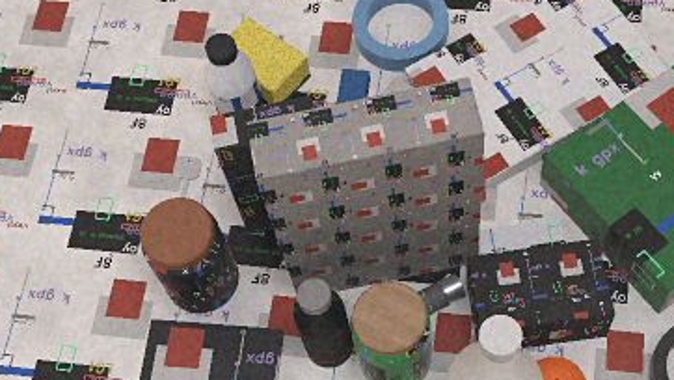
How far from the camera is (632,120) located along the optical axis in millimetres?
1089

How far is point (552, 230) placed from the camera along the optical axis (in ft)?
3.643

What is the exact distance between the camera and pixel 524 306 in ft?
3.309

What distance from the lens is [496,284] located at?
1022 mm

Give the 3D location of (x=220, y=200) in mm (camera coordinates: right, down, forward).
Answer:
(-123, 11, 1164)

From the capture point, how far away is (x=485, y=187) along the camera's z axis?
3.708 ft

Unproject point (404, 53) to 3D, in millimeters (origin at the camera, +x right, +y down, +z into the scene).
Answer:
(74, -148, 1197)

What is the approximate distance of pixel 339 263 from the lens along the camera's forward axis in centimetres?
104.3

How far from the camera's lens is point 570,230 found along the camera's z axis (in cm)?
110.9

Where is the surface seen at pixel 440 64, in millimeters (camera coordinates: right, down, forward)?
(111, -135, 1185)

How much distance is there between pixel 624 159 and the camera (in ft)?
3.512

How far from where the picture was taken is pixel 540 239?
1107mm
